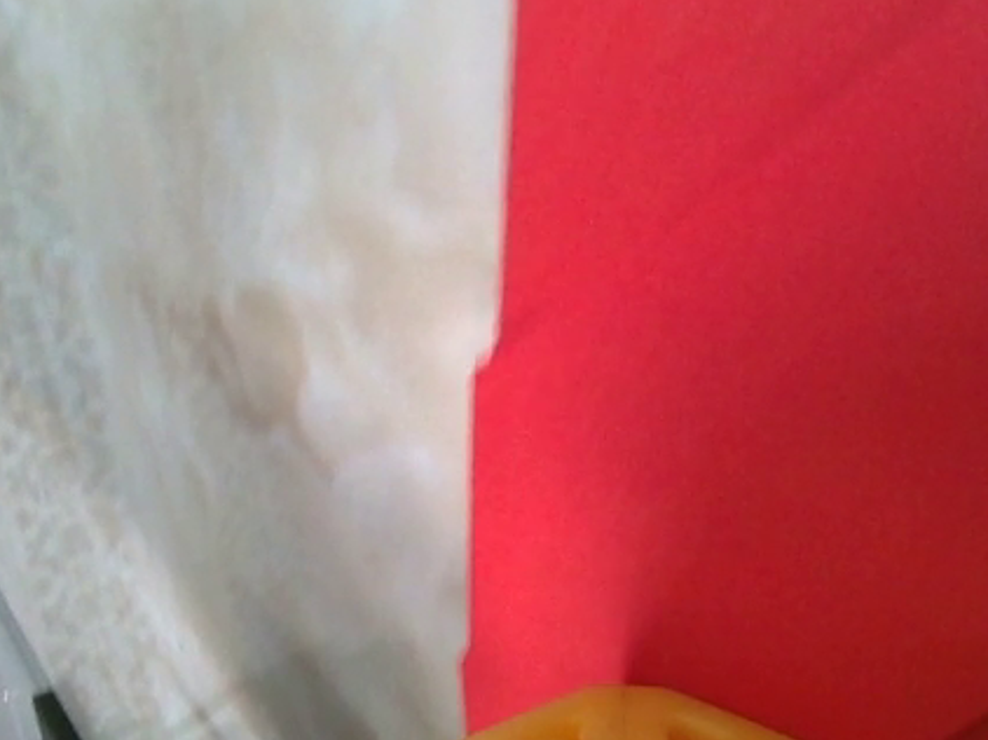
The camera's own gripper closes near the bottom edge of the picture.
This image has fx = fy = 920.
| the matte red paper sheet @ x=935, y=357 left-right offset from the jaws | Right: 0.8 in |
